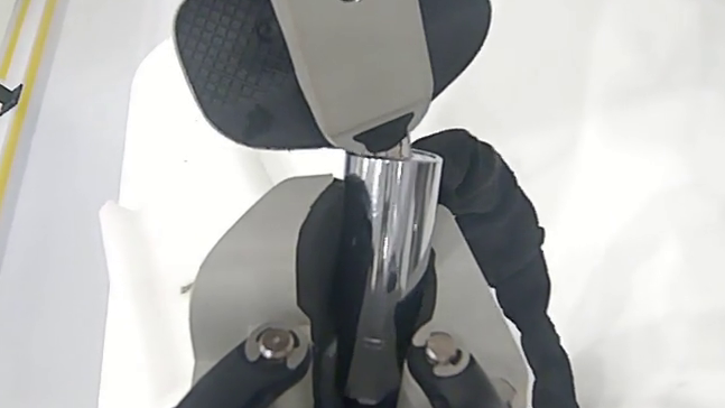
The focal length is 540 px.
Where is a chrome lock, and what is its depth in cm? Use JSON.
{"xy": [398, 224], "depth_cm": 9.9}
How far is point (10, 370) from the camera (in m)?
1.692
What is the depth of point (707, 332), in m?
0.274
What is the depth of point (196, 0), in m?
0.100
